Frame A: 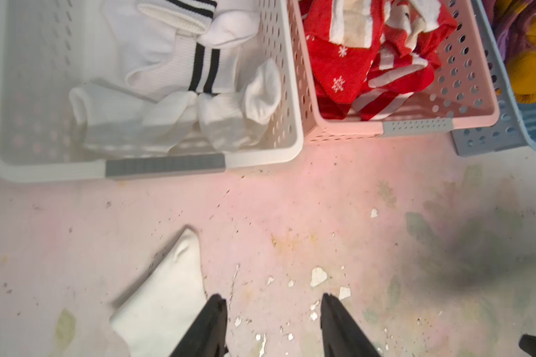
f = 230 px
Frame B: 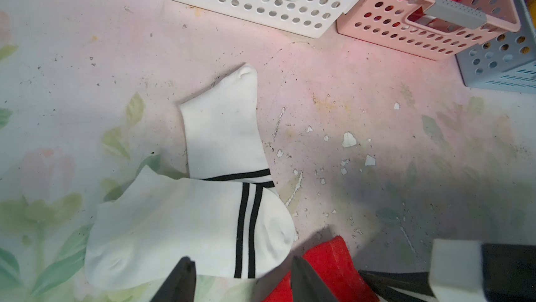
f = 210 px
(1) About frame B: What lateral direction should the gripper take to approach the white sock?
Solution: left
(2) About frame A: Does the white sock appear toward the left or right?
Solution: left
